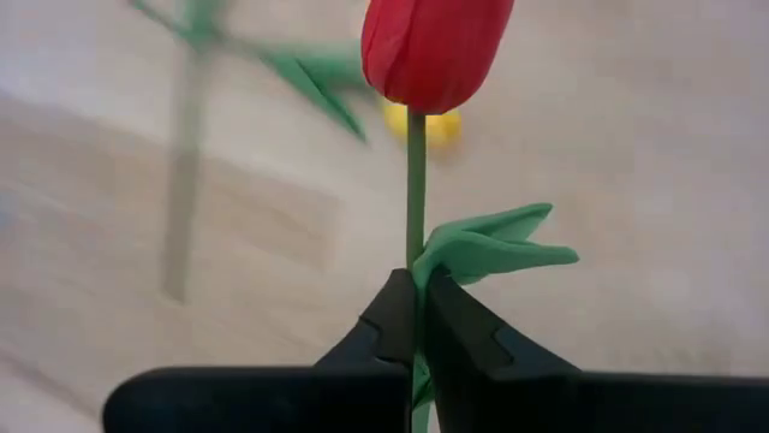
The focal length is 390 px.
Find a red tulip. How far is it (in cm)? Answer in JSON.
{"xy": [430, 37], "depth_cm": 8.5}
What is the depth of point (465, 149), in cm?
23.0
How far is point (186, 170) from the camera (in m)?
0.274
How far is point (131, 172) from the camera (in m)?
0.285
